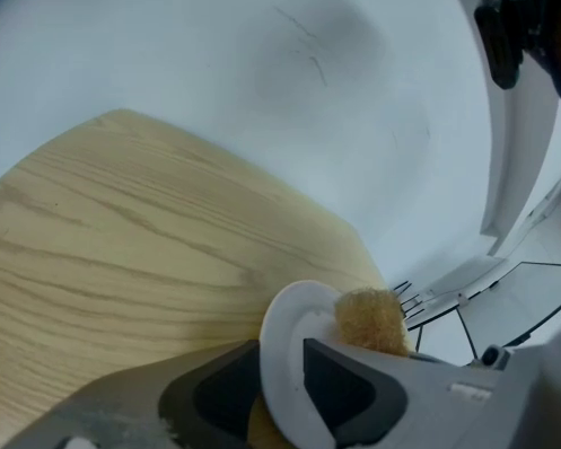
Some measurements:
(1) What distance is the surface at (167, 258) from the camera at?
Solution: I'd estimate 10.1 cm.
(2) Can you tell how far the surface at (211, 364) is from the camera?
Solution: 5.2 cm, roughly.
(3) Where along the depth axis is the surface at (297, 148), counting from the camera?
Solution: Roughly 31.3 cm from the viewpoint.
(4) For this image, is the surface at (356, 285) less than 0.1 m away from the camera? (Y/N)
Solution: N.
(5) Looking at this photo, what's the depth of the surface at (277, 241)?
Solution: About 19.1 cm from the camera.
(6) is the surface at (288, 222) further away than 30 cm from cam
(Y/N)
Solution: N.
